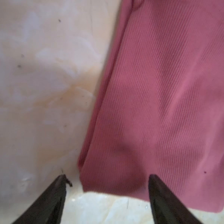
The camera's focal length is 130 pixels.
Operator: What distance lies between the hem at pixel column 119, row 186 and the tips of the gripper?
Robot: About 0.018 m
